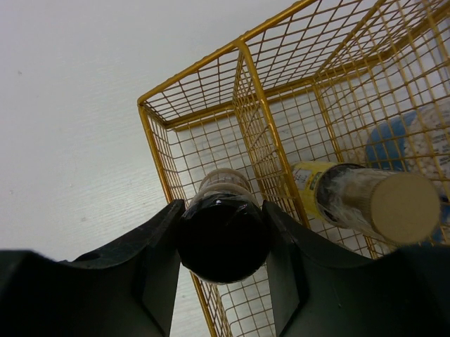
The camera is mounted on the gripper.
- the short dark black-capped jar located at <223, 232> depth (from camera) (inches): 4
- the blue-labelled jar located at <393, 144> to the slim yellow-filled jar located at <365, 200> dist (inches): 4
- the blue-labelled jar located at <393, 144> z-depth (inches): 7
